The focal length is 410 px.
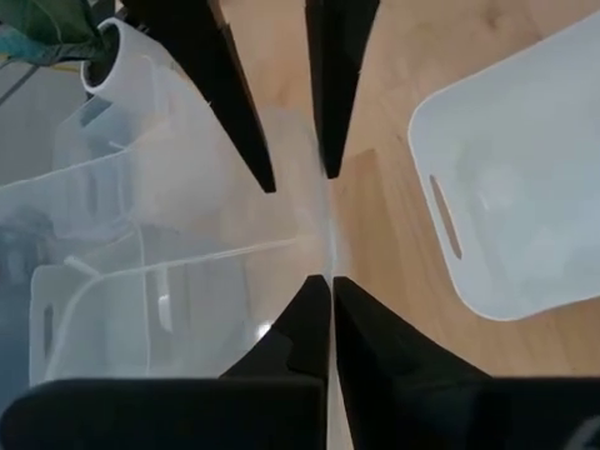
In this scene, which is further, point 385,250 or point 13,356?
point 13,356

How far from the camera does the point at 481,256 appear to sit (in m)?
0.29

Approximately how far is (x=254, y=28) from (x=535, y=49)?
12.91 inches

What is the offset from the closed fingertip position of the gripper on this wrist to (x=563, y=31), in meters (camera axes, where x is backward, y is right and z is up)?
(-0.100, 0.127, 0.120)

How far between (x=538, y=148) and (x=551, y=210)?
0.04m

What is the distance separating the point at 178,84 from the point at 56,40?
151 millimetres

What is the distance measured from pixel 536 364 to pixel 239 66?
0.26m

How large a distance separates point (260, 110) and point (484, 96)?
24.7 centimetres

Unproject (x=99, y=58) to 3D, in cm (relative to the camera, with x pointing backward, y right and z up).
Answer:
(-50.1, -25.0, 20.8)

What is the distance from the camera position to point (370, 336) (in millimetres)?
72

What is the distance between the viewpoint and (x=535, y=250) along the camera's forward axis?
0.27 metres

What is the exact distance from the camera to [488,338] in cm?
27.9

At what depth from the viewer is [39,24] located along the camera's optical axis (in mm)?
416

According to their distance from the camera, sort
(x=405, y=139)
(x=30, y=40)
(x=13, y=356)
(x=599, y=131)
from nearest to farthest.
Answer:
(x=599, y=131) → (x=405, y=139) → (x=13, y=356) → (x=30, y=40)

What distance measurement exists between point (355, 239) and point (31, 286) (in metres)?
0.32

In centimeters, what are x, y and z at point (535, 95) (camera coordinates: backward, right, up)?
(-25.7, 14.9, 8.2)

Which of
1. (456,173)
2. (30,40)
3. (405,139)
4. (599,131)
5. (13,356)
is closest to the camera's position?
(599,131)

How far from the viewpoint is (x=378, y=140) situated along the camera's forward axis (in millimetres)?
350

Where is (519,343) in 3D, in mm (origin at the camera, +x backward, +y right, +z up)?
(-268, 146, -79)

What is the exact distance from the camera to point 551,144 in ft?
0.90

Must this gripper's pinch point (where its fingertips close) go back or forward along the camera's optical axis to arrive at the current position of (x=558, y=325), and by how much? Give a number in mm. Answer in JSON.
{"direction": "forward", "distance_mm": 147}

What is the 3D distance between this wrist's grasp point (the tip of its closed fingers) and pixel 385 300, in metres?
0.23

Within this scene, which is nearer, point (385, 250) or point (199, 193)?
point (385, 250)

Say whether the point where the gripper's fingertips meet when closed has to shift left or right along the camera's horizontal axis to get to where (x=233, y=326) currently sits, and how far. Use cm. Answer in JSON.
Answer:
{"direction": "left", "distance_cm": 7.3}

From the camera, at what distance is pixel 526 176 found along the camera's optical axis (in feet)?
0.92

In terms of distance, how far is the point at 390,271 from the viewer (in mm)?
327

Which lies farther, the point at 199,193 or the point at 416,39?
the point at 199,193
